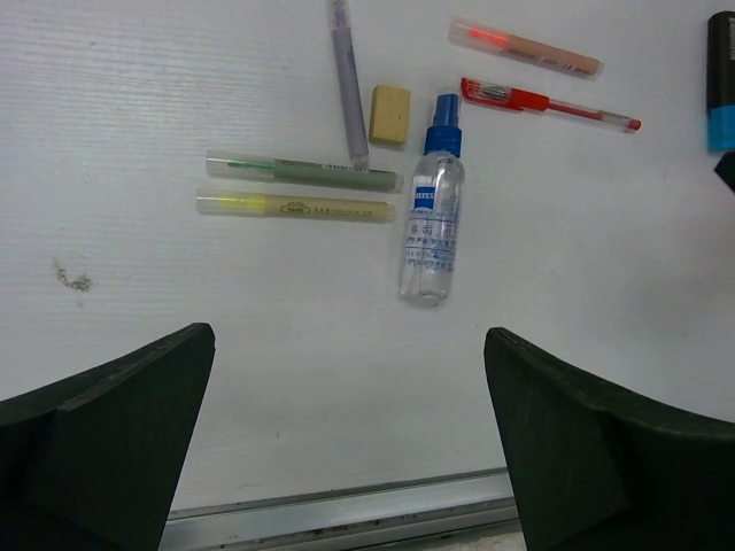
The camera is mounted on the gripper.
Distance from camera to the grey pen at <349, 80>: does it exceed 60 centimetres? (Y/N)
N
